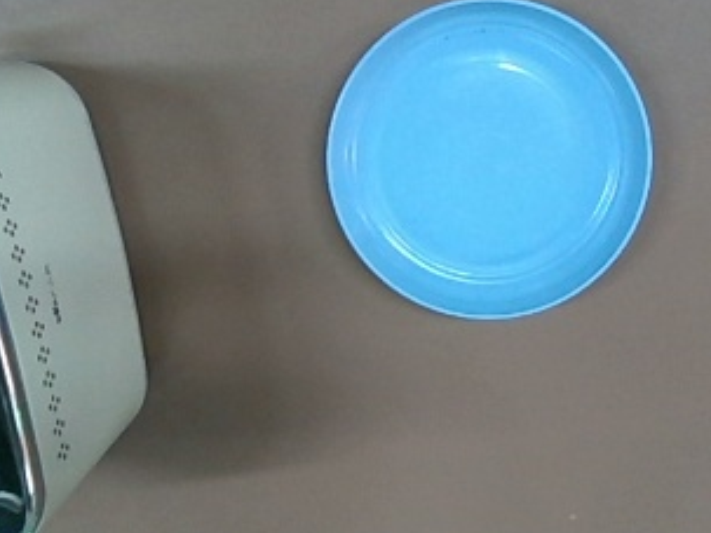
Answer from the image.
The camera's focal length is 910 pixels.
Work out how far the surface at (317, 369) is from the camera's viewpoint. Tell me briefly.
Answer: Estimated at 620 mm.
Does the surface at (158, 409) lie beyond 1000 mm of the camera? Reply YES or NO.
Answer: NO.
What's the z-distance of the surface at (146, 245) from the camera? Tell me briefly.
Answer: It's about 610 mm away.
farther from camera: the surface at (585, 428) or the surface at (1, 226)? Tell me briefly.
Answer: The surface at (585, 428) is further.
